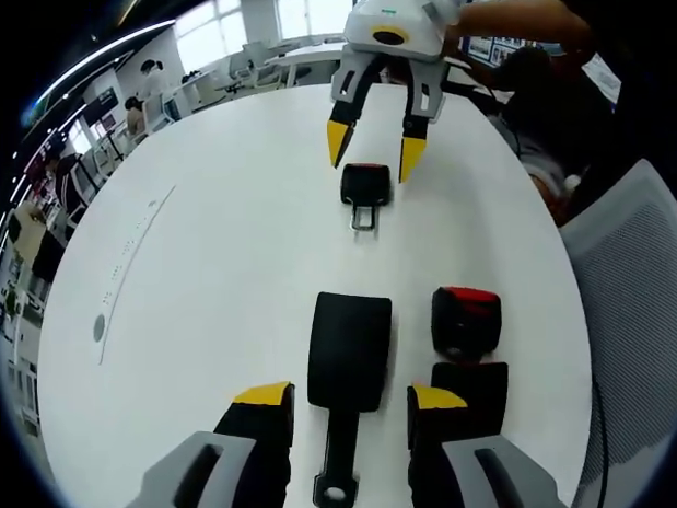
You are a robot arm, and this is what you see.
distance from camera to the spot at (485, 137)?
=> I'd say 0.325 m.
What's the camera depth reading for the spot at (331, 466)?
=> 0.104 m or so.
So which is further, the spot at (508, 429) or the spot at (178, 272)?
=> the spot at (178, 272)
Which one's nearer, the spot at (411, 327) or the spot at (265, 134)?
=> The spot at (411, 327) is closer to the camera.
